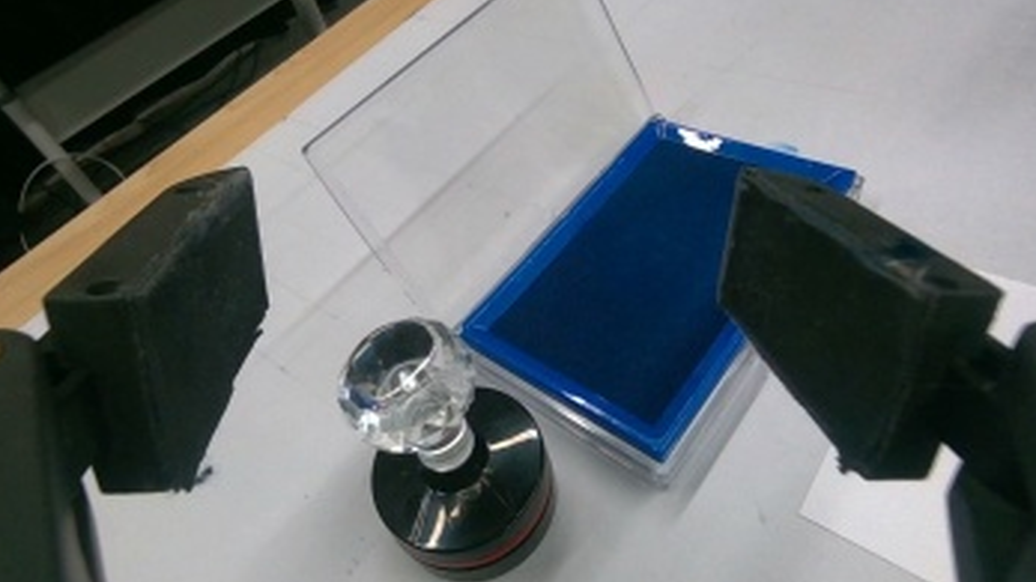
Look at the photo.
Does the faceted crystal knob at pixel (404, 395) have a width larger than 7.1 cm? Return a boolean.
False
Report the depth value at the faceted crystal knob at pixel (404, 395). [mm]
About 151 mm.
